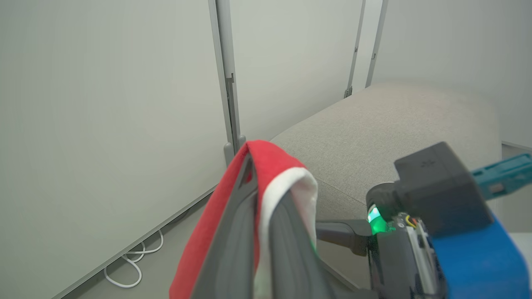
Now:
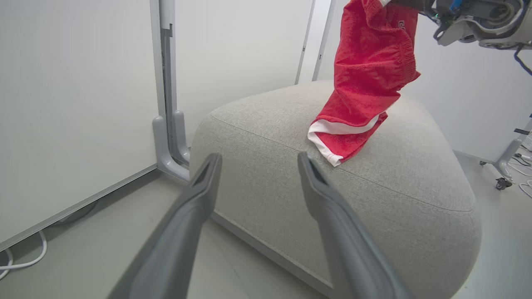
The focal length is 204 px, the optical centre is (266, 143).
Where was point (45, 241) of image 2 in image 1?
[161, 235]
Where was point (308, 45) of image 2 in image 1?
[360, 46]
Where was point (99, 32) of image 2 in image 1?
[186, 96]
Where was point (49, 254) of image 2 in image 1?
[165, 244]
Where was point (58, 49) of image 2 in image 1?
[164, 114]
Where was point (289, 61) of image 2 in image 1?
[341, 65]
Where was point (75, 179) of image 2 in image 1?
[178, 195]
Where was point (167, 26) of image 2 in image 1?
[229, 76]
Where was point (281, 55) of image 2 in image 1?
[331, 63]
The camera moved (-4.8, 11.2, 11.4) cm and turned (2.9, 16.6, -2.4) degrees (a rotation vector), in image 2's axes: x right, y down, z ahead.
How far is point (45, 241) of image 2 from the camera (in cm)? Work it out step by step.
Same point in image 1: (161, 235)
Lens distortion: too large to triangulate
Depth by eye ≈ 46.1 cm
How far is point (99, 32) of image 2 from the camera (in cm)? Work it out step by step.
Same point in image 1: (186, 96)
Lens distortion: too large to triangulate
Depth by eye ≈ 42.3 cm
